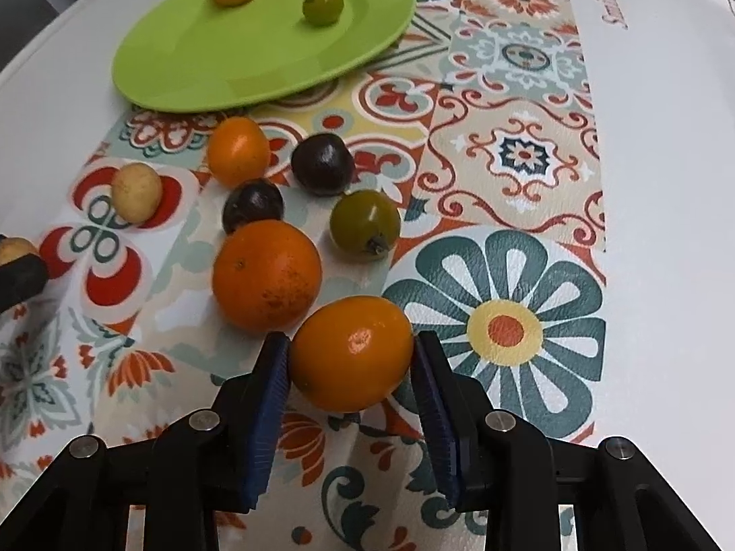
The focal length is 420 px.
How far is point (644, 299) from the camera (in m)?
0.146
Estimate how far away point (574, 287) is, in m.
0.154
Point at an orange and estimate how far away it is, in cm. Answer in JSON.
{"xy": [350, 354], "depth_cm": 10.7}
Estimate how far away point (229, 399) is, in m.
0.088
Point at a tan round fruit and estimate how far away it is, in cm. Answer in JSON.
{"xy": [137, 184], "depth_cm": 17.8}
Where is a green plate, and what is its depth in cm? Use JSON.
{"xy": [193, 56], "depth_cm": 26.2}
